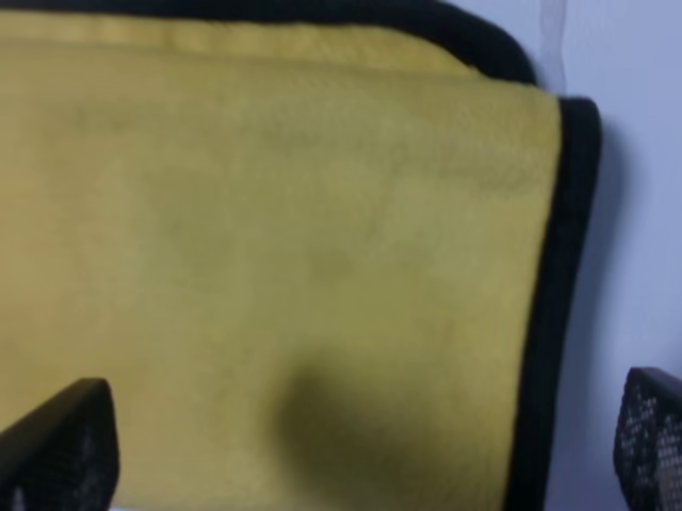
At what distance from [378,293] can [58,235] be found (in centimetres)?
8.9

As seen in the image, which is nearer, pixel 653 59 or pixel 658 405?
pixel 658 405

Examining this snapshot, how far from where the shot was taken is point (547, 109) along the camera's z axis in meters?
0.16

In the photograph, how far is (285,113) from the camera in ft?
0.55

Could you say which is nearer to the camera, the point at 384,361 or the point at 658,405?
the point at 658,405

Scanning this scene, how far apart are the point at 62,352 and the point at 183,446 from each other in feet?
0.14

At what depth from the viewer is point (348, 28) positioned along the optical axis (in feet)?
0.58

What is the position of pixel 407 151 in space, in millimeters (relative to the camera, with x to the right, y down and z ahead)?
(16, -26, 164)

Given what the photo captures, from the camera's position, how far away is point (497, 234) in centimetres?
16.8

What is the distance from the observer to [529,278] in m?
0.17

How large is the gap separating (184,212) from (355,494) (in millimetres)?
89

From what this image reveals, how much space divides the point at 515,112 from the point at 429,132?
0.069ft

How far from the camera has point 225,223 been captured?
175mm

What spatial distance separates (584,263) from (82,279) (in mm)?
143

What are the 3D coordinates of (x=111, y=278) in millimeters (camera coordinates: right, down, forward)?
(-63, 6, 178)

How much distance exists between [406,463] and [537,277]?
0.198 feet

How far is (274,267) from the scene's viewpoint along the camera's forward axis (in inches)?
6.91

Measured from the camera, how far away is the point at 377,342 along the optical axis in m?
0.17

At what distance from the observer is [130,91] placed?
0.17 m

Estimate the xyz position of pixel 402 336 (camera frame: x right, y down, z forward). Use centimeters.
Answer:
(1.6, 2.2, 17.4)
